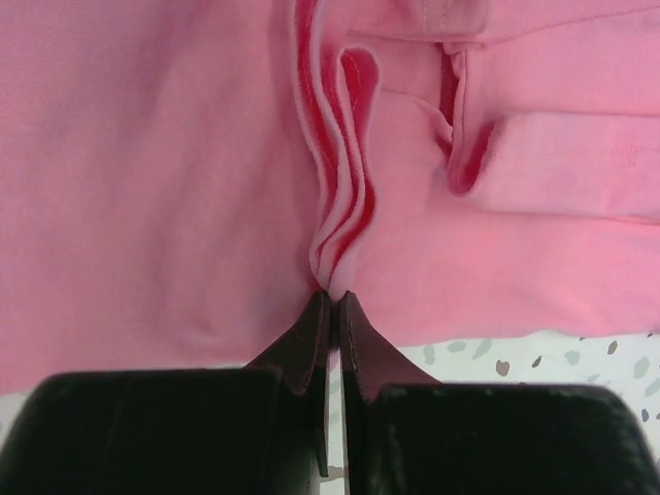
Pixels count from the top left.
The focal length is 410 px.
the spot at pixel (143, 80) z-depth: 12.8 cm.
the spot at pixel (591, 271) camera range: 21.8 cm.
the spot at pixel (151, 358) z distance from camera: 15.7 cm.
